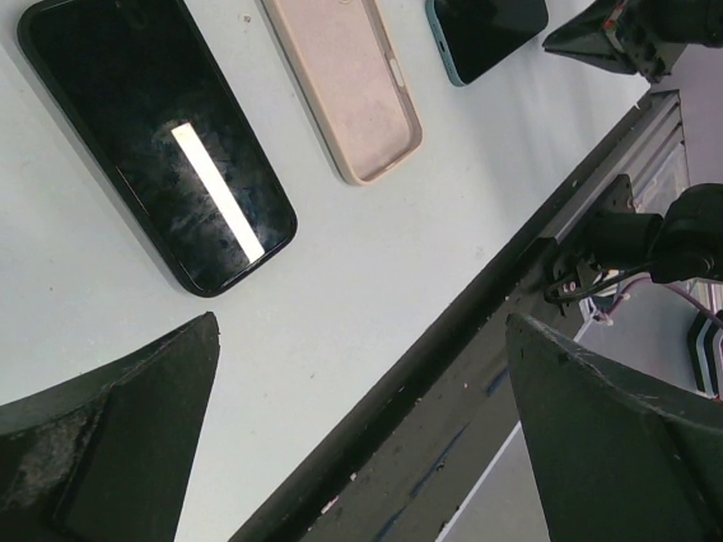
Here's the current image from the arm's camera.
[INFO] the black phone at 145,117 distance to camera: 23.4 cm.
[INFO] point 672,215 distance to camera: 46.3 cm.
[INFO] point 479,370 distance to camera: 43.4 cm.
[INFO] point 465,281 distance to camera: 41.7 cm.
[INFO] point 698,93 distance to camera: 67.8 cm.
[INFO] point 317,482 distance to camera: 33.9 cm.
